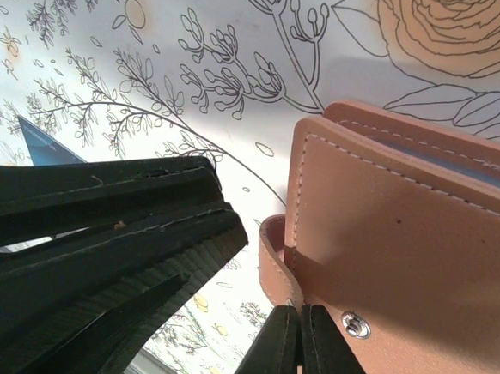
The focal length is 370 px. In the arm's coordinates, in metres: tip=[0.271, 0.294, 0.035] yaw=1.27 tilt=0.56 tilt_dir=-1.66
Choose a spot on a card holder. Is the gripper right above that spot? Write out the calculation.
Card holder: pixel (468, 247)
Going straight down, the gripper lands at: (320, 302)
Gap right in the image ≈ 0.031 m
Gap up in the image ≈ 0.034 m
Image right, in the arm's axes = (cos(yaw), sin(yaw)) = (cos(1.27), sin(1.27)) = (0.296, 0.955)
Image up, in the arm's axes = (-sin(yaw), cos(yaw)) = (-0.955, 0.296)
Move = gap right × image right + gap up × image up = 0.031 × (0.296, 0.955) + 0.034 × (-0.955, 0.296) = (-0.023, 0.040) m
Target = tip + move = (0.271, 0.294) + (-0.023, 0.040) = (0.248, 0.334) m
Distance to move = √((-0.023)² + 0.040²) = 0.046 m
Lined up (within 0.02 m)? 0.046 ≥ 0.02, so no
